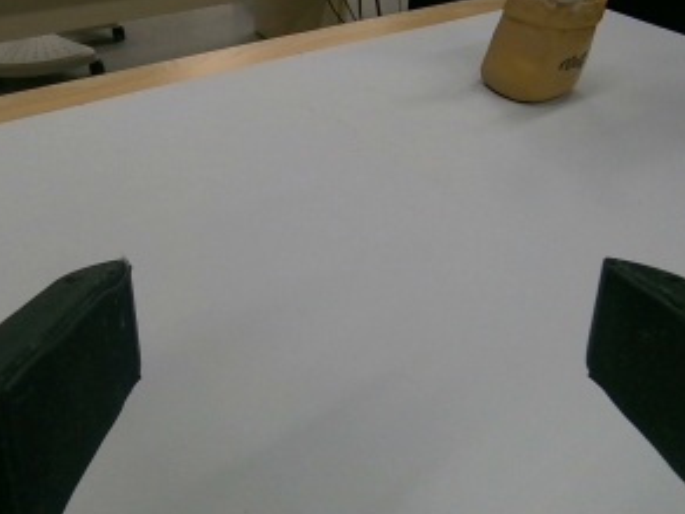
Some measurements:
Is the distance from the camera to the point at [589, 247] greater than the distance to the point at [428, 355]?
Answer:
Yep
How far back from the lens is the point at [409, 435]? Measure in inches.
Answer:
8.1 inches
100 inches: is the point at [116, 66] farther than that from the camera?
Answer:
Nope
